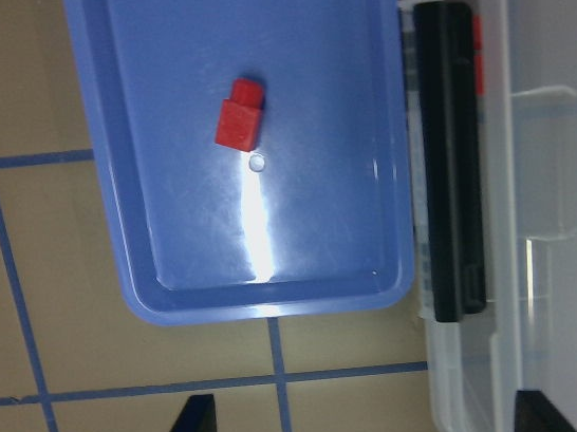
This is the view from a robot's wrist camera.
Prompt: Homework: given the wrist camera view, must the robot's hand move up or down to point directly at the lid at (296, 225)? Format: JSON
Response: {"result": "up"}

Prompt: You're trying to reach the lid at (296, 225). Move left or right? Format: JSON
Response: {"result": "left"}

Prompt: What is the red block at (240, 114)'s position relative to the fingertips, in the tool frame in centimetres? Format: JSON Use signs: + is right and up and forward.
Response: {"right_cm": -8.4, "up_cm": 12.3, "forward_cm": 26.2}

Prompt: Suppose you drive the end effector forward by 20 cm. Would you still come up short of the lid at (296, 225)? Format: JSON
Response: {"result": true}

